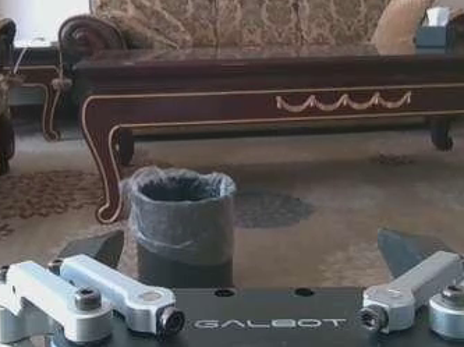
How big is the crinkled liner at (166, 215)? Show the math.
Actual size ≈ 21.2 cm
Opposite edges: (130, 214), (233, 217)
Size in the image = √((233 - 130)² + (217 - 214)²) = 103 px
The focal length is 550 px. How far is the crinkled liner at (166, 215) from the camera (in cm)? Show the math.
Distance = focal length · actual size / size in the image = 550 · 21.2 / 103 = 113.2 cm
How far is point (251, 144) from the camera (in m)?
2.684
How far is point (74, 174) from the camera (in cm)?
219.4
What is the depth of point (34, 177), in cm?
215.2
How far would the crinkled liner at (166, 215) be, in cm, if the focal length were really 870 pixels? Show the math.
Distance = focal length · actual size / size in the image = 870 · 21.2 / 103 = 179.1 cm
